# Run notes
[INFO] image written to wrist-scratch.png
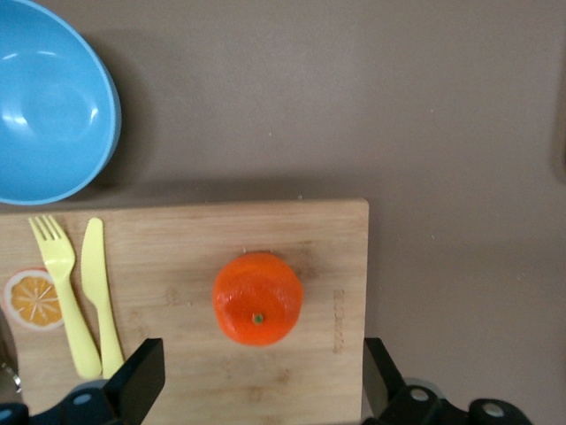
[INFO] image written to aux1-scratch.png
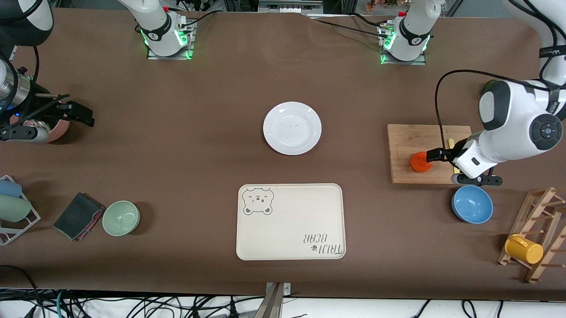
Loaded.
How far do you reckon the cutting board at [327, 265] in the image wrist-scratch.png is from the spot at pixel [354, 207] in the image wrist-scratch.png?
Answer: Approx. 5.9cm
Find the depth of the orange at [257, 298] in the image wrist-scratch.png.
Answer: Approx. 25.8cm
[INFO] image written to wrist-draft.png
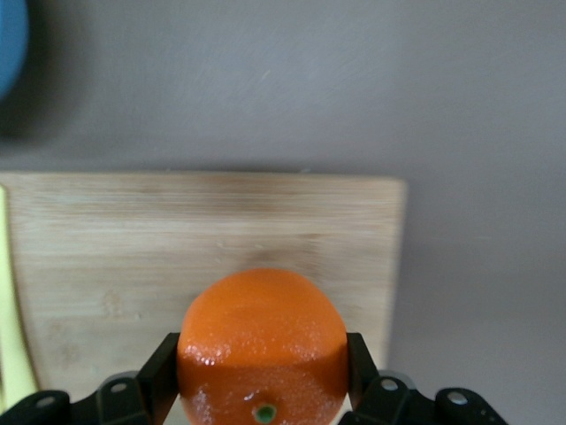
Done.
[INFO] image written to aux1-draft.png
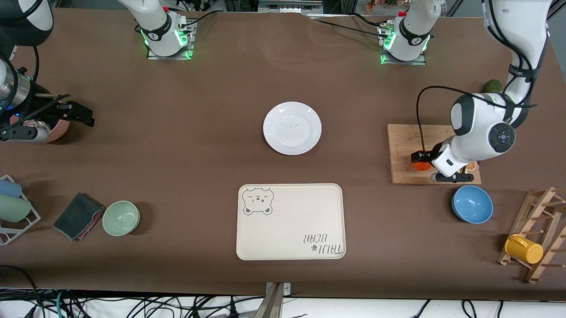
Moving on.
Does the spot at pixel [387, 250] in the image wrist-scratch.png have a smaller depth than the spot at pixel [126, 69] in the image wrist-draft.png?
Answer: No
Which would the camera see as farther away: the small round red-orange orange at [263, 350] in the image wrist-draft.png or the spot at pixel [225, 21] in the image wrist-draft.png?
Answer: The spot at pixel [225, 21] in the image wrist-draft.png
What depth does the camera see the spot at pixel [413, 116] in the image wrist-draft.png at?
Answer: Approx. 21.3cm
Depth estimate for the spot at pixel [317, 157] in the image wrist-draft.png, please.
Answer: Approx. 21.4cm
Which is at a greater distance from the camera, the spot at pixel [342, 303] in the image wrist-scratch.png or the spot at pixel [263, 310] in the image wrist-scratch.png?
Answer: The spot at pixel [342, 303] in the image wrist-scratch.png
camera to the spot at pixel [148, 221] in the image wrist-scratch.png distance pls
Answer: Approx. 29.2cm
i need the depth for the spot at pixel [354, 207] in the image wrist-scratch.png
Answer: Approx. 30.3cm
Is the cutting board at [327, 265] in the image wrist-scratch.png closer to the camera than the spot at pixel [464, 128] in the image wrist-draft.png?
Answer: No
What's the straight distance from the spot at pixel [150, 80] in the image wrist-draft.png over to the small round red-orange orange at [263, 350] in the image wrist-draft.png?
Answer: Approx. 16.1cm
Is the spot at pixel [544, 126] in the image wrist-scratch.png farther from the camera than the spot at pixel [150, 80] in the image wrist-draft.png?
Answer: Yes
